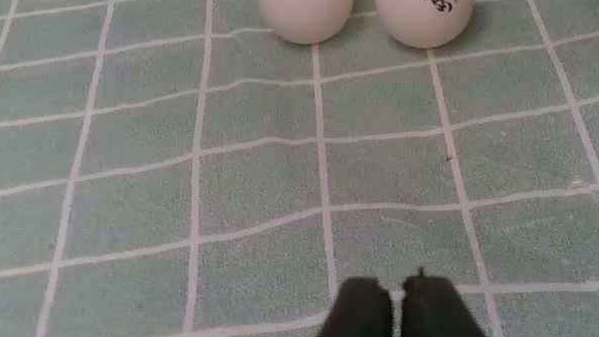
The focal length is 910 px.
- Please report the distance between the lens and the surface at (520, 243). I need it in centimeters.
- about 29.6 centimeters
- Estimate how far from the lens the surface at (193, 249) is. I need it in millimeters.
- about 315 millimeters
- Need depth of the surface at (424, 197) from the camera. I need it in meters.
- about 0.317 meters
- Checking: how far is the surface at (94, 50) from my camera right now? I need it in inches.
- about 15.9 inches
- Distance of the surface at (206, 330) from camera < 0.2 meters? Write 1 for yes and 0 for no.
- 0
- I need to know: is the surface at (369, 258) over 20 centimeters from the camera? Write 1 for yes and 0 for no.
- 1
